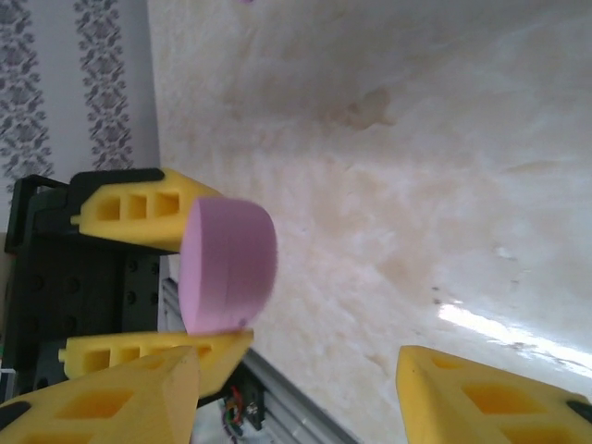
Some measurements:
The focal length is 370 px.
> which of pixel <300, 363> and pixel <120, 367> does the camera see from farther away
pixel <300, 363>
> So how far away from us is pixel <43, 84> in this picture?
approximately 60.8 cm
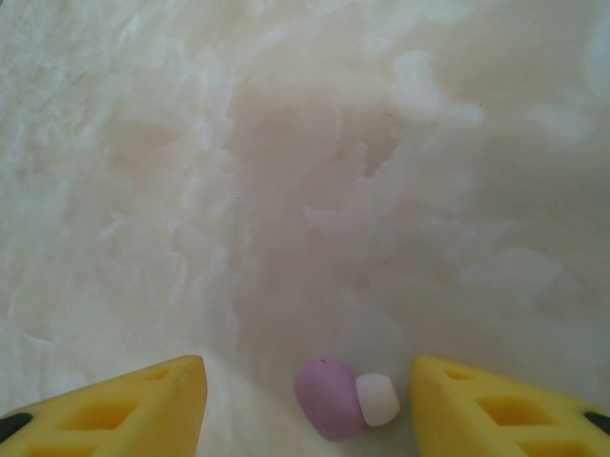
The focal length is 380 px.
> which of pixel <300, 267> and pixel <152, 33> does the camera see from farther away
pixel <152, 33>
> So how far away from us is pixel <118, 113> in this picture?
approximately 17.9 cm
